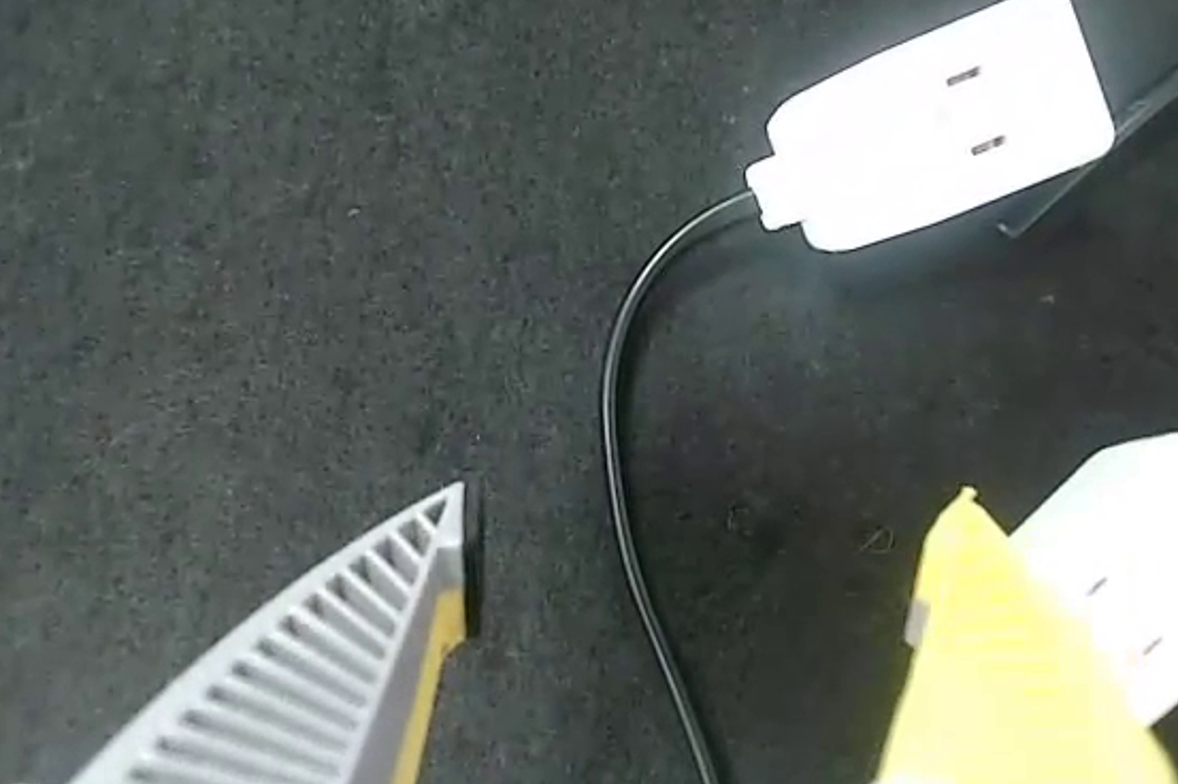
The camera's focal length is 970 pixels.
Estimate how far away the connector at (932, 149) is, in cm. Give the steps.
Real span ≈ 2.9 cm
Endpoints: (892, 50), (958, 214)
Apparent span = √((958 − 892)² + (214 − 50)²) = 177 px
Depth = focal length × real span ÷ apparent span = 970 × 2.9 ÷ 177 = 15.9 cm
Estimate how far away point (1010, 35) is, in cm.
15.6
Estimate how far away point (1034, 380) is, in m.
0.17
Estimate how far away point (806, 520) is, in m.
0.17
